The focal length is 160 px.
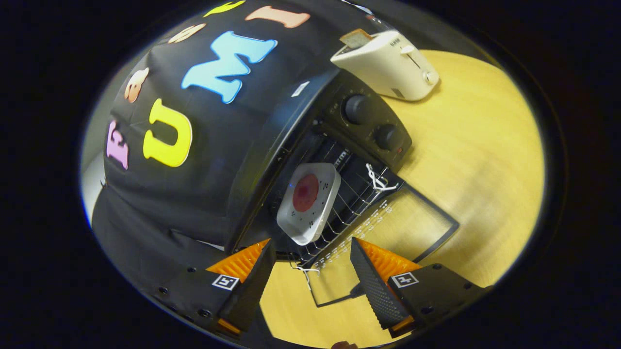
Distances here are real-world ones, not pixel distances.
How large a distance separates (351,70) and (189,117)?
57.5cm

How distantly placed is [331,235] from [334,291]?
131 mm

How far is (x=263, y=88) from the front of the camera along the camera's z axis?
46.4cm

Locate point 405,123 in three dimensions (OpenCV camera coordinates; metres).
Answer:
(0.179, -0.121, 0.255)

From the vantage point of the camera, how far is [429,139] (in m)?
0.198

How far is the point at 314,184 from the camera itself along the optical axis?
0.289m

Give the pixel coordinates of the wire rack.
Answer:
[354,198]

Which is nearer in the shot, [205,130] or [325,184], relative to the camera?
[325,184]

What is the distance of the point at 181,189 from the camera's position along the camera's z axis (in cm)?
50.4

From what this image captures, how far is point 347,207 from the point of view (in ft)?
0.806

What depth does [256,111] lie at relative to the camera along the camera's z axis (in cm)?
50.1

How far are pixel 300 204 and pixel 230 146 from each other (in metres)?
0.424

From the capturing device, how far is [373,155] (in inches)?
7.39

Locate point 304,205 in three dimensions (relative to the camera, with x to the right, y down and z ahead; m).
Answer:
(-0.020, 0.062, 0.286)

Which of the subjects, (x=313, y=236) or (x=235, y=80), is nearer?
(x=313, y=236)

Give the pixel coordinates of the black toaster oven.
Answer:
[335,146]

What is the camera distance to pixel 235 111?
0.472 meters

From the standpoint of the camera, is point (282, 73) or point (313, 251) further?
point (282, 73)

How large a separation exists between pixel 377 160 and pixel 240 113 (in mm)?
519
